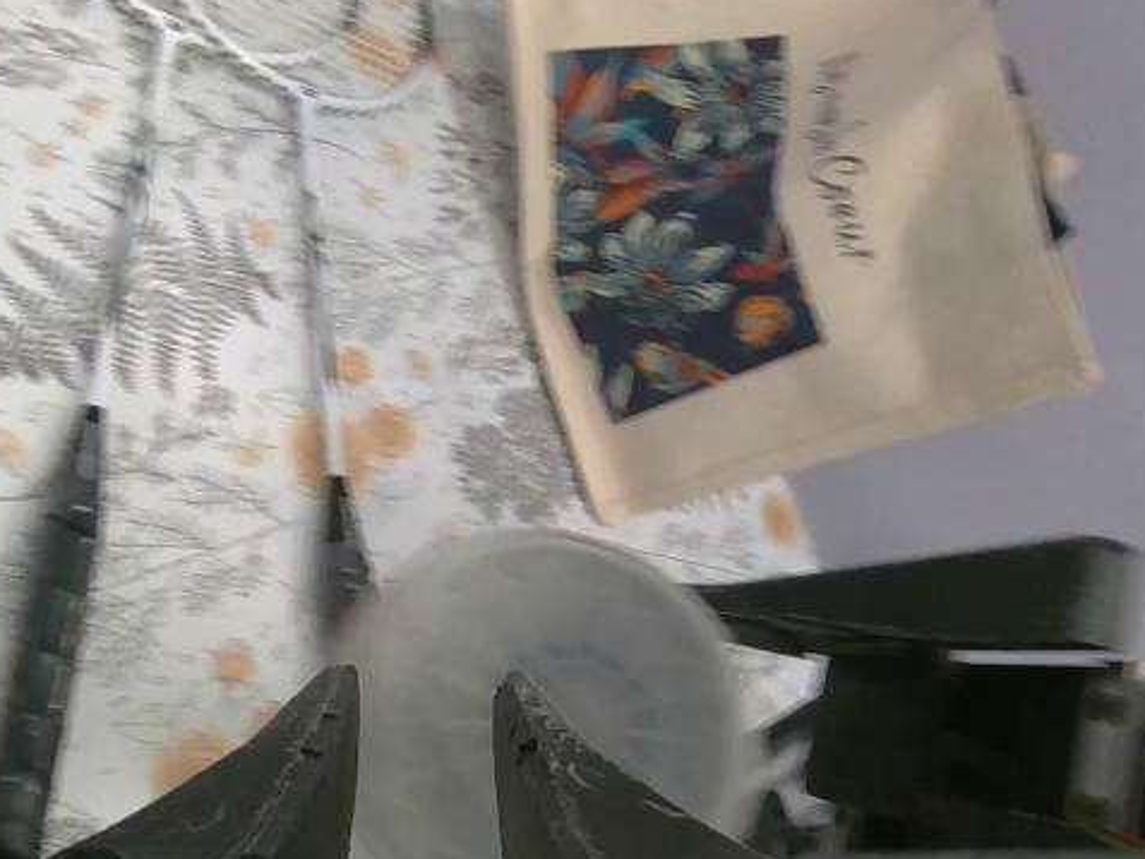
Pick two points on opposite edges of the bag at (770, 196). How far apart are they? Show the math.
Real size ≈ 25.7 cm
Edge pixels: (524, 266), (1022, 125)
Size in pixels = √((1022 − 524)² + (266 − 125)²) = 518 px
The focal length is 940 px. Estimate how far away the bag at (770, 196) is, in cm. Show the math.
Distance = focal length × real size / size in pixels = 940 × 25.7 / 518 = 46.6 cm
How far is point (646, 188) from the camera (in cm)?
53.7
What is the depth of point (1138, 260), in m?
0.543
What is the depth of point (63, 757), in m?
0.368
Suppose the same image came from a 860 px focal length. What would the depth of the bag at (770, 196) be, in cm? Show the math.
Distance = focal length × real size / size in pixels = 860 × 25.7 / 518 = 42.7 cm
